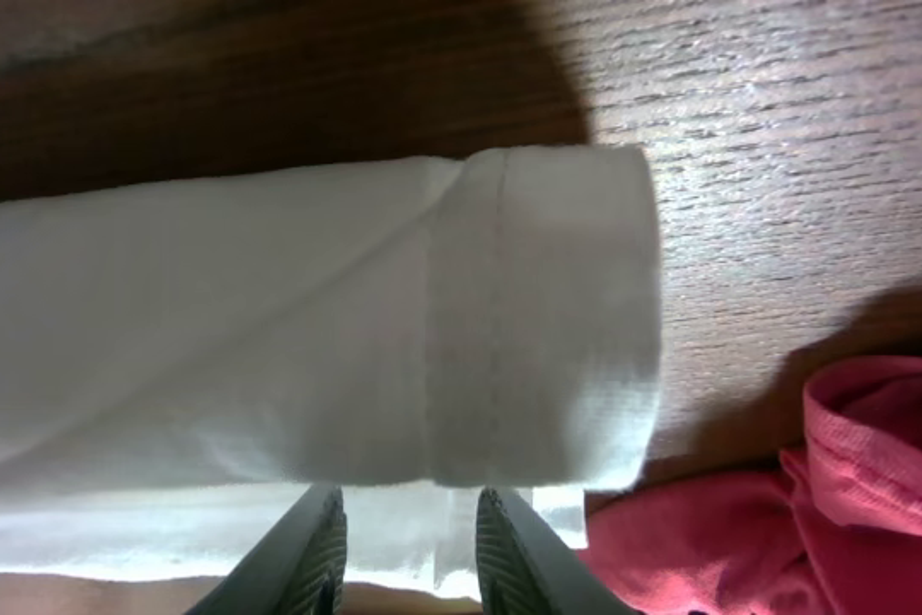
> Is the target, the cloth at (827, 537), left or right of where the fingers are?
right
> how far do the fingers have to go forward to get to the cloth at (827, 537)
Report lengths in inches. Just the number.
1.0
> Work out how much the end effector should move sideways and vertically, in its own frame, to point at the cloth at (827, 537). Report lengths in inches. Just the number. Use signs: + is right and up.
4.0, -1.4
